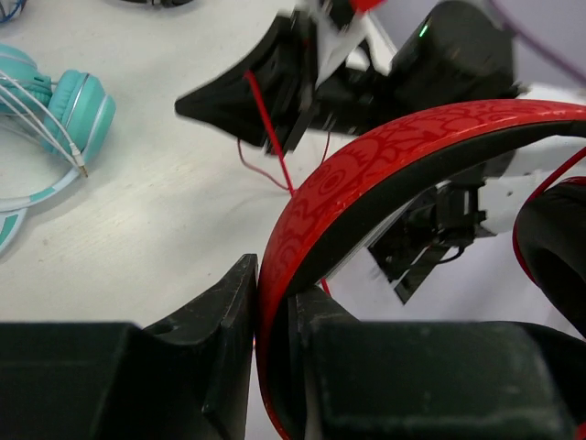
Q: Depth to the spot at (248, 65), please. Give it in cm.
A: 27.3 cm
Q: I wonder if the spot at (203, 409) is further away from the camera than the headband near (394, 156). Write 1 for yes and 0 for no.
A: 0
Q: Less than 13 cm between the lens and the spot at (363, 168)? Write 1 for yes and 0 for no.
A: 1
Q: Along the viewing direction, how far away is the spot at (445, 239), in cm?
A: 51.0 cm
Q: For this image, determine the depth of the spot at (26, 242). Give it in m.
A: 0.362 m
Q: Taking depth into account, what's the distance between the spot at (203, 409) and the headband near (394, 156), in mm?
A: 72 mm
